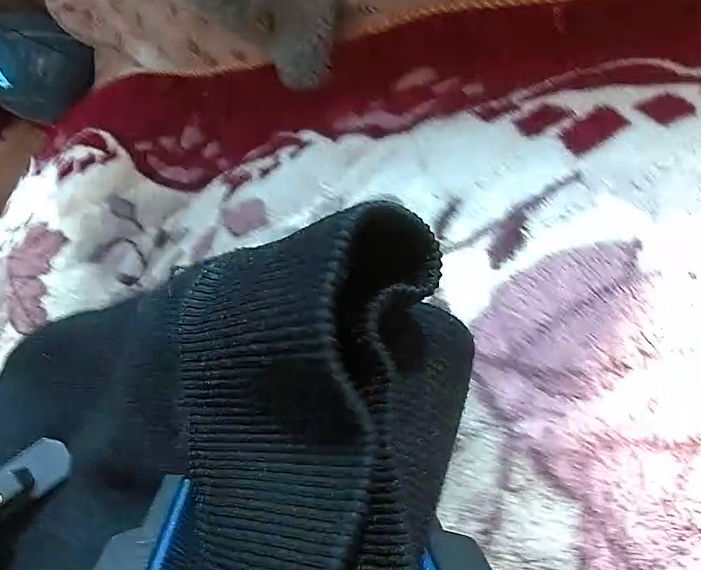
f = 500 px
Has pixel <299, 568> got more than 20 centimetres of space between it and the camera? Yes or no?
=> no
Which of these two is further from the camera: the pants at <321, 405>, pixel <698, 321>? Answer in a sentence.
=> Comparing how far the pants at <321, 405> and pixel <698, 321> are from the camera, the farther is pixel <698, 321>.
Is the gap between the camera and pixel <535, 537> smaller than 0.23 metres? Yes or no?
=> yes
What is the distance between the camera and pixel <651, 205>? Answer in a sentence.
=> The range from the camera to pixel <651, 205> is 13.5 centimetres.
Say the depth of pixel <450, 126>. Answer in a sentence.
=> The range from the camera to pixel <450, 126> is 23.1 centimetres.
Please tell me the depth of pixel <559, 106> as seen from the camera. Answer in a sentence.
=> Pixel <559, 106> lies at roughly 19.4 centimetres from the camera.
